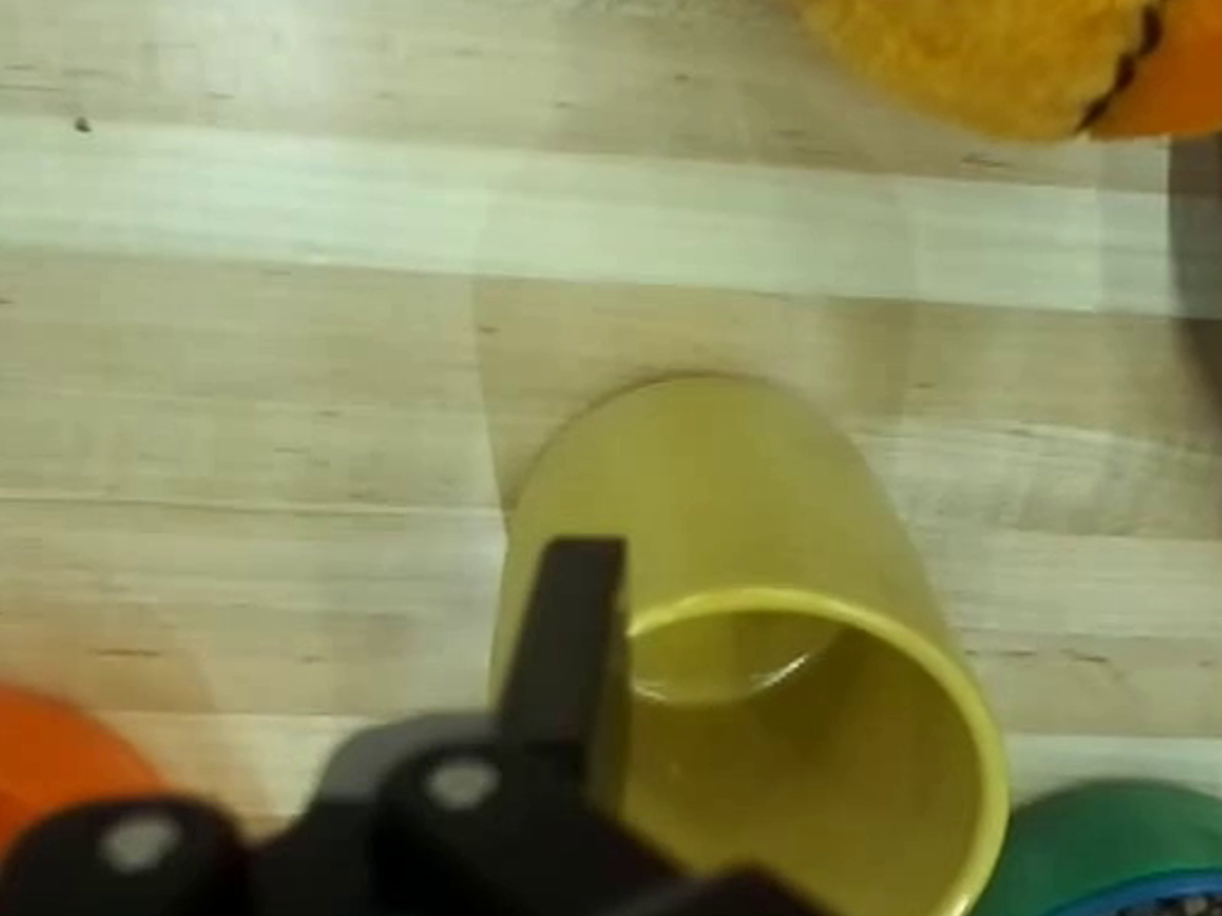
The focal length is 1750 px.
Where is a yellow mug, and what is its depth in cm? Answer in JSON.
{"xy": [816, 744], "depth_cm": 36.1}
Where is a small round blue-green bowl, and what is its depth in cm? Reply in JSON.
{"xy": [1113, 845], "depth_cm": 38.2}
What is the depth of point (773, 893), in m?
0.096
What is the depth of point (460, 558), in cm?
37.2
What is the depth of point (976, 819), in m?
0.295
